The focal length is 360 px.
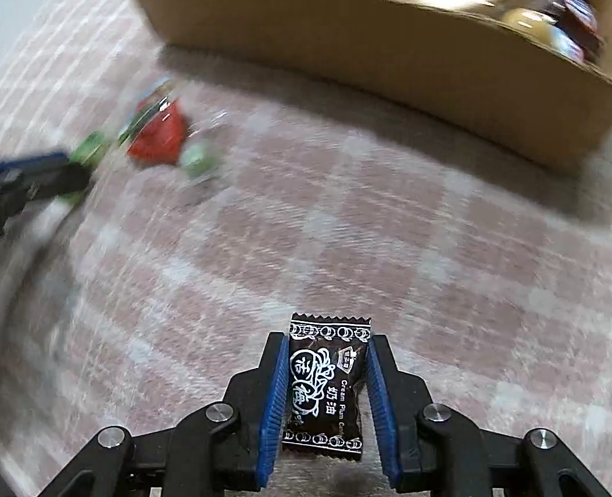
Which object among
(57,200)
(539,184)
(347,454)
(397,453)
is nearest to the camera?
(397,453)

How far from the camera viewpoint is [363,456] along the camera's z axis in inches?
4.19

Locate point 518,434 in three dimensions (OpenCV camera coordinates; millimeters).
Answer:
(76, 67, 99)

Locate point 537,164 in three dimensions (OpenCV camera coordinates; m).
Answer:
(0.099, -0.037, 0.128)

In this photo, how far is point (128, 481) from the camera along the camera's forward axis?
0.192 feet

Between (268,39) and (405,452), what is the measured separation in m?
0.161

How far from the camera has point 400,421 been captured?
0.075 m

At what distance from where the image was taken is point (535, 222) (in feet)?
0.399

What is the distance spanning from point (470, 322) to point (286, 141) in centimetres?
10.4

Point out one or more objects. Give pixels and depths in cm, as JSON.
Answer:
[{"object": "black candy", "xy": [326, 386], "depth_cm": 11.0}]

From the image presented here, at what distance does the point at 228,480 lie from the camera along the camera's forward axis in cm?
6.4

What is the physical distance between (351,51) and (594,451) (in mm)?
187

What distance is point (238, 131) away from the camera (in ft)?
0.511

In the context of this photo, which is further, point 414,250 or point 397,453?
point 414,250

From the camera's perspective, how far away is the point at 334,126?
14.8 cm

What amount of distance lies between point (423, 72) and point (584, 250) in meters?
0.097

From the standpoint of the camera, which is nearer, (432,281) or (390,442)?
(390,442)

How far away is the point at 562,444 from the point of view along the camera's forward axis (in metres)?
0.057
